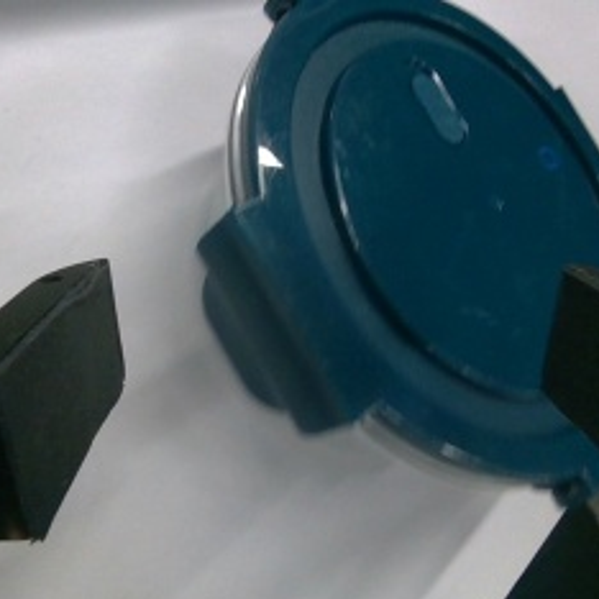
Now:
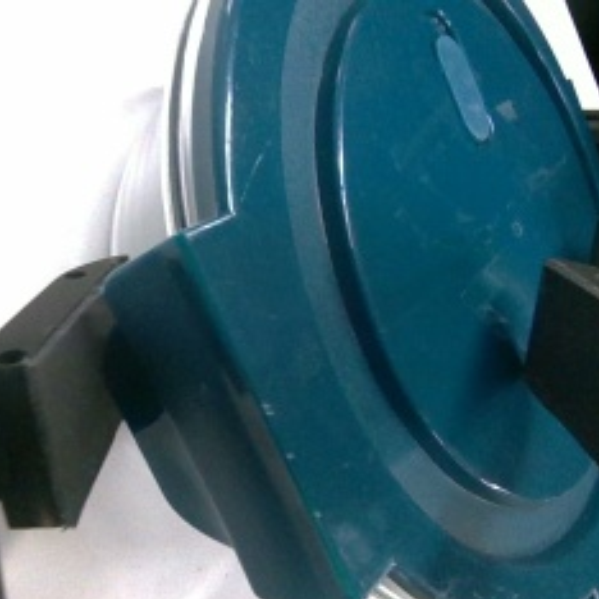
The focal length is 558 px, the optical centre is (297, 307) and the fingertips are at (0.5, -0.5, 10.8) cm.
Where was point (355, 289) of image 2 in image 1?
[349, 243]
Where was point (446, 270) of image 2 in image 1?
[433, 228]
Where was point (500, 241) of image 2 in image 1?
[486, 211]
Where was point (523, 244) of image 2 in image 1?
[510, 213]
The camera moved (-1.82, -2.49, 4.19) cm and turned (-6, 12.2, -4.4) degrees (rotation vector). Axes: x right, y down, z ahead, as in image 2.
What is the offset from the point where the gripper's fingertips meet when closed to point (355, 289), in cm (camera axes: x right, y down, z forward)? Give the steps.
Same point in image 1: (349, 243)
Lens distortion: small
Corrected for the turn = (349, 243) rotated by (6, -12.2, 4.4) degrees = (237, 182)
Shift in x = 237 - 355 = -118 px
Pixels from centre = 237 - 297 = -60 px
Depth = (focal length * move right - pixels from centre * move ahead) / shift = (558 * (-1.82) - (-60) * 4.19) / (-118) = (-1015.56 - (-251.4)) / (-118) = -764.16 / (-118) = 6.5 cm
Right of the camera = (x - centre x) * depth / focal length = (355 - 297) * 6.5 / 558 = 0.7 cm
Down from the camera = (y - centre y) * depth / focal length = (289 - 307) * 6.5 / 558 = -0.2 cm
Offset = (right, down, depth) - fingertips = (0.7, -0.2, 6.5) - (0.5, -0.5, 10.8) = (0.2, 0.3, -4.3) cm
Between the fingers? maybe
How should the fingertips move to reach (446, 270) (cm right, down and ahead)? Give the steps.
Same point in image 1: (433, 228)
Lens distortion: small
Corrected for the turn = (433, 228) rotated by (6, -12.2, 4.4) degrees = (321, 177)
Shift in x = 321 - 446 = -125 px
Pixels from centre = 321 - 297 = 24 px
Depth = (focal length * move right - pixels from centre * move ahead) / shift = (558 * (-1.82) - 24 * 4.19) / (-125) = (-1015.56 - 100.56) / (-125) = -1116.12 / (-125) = 8.9 cm
Right of the camera = (x - centre x) * depth / focal length = (446 - 297) * 8.9 / 558 = 2.4 cm
Down from the camera = (y - centre y) * depth / focal length = (270 - 307) * 8.9 / 558 = -0.6 cm
Offset = (right, down, depth) - fingertips = (2.4, -0.6, 8.9) - (0.5, -0.5, 10.8) = (1.9, -0.1, -1.9) cm
Between the fingers? yes
